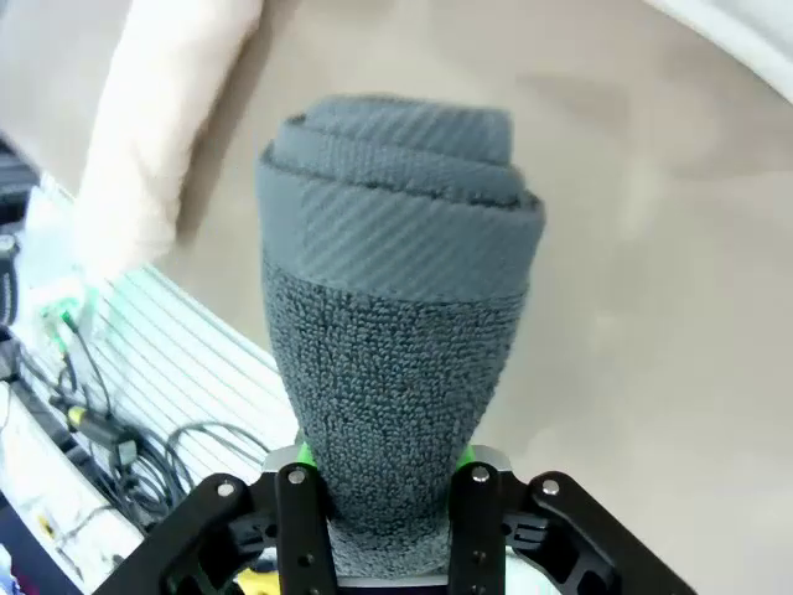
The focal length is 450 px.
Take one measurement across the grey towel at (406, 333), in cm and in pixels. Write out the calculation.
True span ~ 5.2 cm
Endpoints: (273, 343), (514, 326)
Apparent span = sqrt((514 - 273)**2 + (343 - 326)**2) = 242 px
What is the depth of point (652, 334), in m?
0.226
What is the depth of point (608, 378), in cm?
24.0
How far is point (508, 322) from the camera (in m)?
0.093
